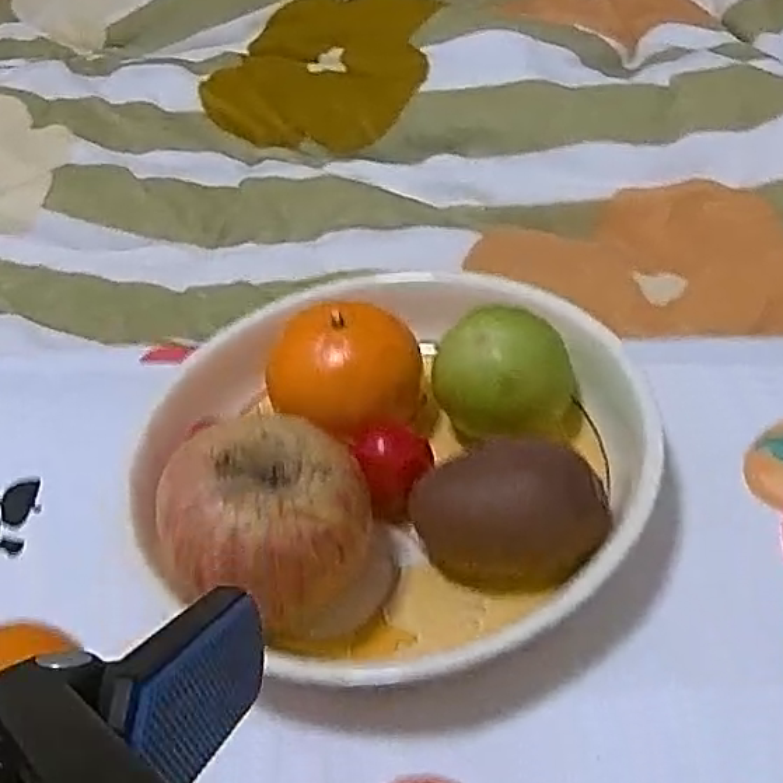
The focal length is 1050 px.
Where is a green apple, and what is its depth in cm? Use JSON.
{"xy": [506, 363], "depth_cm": 38.3}
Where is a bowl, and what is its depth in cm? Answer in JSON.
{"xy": [217, 383], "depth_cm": 41.9}
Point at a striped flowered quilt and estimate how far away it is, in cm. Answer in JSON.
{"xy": [778, 123], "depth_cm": 84.8}
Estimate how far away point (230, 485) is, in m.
0.315
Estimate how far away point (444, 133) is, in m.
0.909
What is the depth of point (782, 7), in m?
1.072
